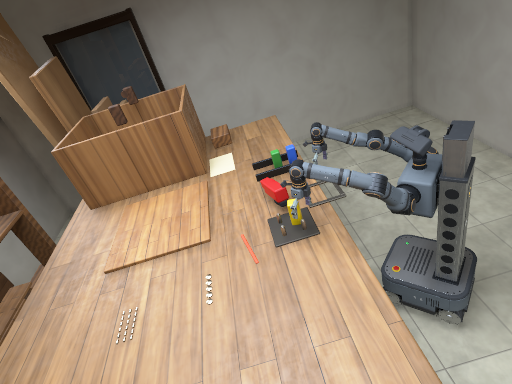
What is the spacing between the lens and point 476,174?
111.67 inches

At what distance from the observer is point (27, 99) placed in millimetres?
2628

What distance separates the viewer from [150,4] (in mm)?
3232

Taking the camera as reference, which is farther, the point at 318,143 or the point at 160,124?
the point at 160,124

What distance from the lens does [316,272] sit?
1.35m

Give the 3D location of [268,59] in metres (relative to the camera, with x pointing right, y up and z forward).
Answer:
(0.141, 1.491, 3.669)

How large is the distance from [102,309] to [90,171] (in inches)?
40.99

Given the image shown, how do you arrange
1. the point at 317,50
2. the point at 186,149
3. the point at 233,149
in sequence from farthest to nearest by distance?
the point at 317,50
the point at 233,149
the point at 186,149

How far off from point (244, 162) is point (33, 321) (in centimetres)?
148.6

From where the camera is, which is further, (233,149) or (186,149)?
(233,149)

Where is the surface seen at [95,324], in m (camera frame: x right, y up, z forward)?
(-0.706, -0.583, 1.434)

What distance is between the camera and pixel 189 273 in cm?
153.9

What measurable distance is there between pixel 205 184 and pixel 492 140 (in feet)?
8.96

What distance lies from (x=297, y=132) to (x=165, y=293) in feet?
10.24

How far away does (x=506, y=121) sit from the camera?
281.9cm

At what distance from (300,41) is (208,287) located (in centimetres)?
311.1

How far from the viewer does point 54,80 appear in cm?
267.5

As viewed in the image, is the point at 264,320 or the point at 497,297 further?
the point at 497,297

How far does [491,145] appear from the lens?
3079 millimetres

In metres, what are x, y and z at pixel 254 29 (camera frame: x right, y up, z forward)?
(-0.016, 1.739, 3.489)

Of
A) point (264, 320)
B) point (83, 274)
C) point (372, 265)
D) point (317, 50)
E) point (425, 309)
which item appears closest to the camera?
point (264, 320)

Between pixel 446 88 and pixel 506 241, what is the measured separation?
1927 mm

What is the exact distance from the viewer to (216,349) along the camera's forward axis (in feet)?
3.88
